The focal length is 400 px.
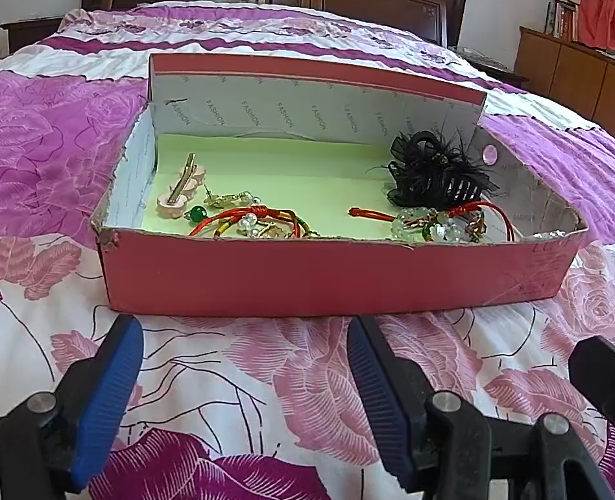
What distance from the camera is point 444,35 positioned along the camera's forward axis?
1798mm

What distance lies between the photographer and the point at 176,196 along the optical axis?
0.778ft

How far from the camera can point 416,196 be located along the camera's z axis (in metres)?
0.274

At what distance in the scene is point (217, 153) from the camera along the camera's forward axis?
284 mm

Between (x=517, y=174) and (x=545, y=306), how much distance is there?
114 millimetres

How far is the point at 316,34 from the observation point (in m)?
1.144

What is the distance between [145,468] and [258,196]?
7.47 inches

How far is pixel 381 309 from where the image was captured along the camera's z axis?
190 mm

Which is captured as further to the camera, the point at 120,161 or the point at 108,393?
the point at 120,161

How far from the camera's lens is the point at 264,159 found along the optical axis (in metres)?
0.294

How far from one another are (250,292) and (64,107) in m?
0.284

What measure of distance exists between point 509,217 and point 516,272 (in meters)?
0.113

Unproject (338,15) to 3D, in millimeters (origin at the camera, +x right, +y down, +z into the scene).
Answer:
(173, -1026, 1548)

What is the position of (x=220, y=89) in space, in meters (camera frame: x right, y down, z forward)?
(-0.059, -0.114, 0.261)

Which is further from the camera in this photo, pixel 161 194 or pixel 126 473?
pixel 161 194

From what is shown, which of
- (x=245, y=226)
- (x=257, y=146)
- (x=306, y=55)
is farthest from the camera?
(x=306, y=55)

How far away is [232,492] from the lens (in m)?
0.110

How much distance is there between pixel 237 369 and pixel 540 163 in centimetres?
45.4

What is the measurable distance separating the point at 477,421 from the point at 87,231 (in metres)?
0.206

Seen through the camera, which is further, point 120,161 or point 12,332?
point 120,161

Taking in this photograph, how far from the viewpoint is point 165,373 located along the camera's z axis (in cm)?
14.3

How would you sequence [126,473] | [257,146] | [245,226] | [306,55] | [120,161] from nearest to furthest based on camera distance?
1. [126,473]
2. [120,161]
3. [245,226]
4. [257,146]
5. [306,55]

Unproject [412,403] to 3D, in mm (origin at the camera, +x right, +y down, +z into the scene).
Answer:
(24, 33, 80)
